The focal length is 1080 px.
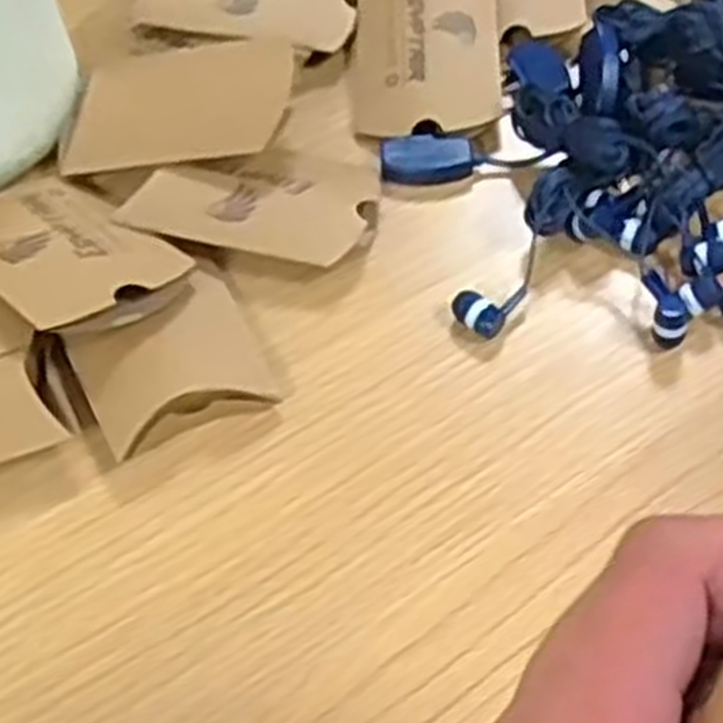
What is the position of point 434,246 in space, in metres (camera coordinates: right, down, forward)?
(0.028, -0.042, 0.412)

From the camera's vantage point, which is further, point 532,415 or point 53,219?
point 53,219

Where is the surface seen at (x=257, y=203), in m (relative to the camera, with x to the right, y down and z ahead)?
(-0.036, -0.056, 0.410)

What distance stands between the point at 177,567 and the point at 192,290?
10.2 cm

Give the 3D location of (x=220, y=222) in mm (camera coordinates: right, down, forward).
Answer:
(-48, -48, 406)

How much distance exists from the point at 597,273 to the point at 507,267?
33mm

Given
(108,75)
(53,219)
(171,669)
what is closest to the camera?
(171,669)

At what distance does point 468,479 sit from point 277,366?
3.19 inches

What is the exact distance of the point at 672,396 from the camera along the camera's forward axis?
1.181 ft

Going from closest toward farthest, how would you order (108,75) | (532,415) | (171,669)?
(171,669), (532,415), (108,75)

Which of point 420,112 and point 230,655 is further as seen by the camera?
point 420,112

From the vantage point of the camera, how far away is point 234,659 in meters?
0.328

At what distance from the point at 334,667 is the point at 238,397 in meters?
0.098

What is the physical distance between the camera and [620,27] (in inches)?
16.81

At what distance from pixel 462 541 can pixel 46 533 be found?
134mm

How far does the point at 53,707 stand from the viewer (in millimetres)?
327

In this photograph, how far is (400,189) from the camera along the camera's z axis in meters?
0.427

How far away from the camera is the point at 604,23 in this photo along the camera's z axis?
1.402 feet

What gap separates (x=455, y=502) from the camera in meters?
0.347

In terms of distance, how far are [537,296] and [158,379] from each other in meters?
0.134

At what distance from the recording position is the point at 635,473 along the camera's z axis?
0.345 metres

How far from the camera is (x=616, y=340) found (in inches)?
14.82

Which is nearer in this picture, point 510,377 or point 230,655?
point 230,655
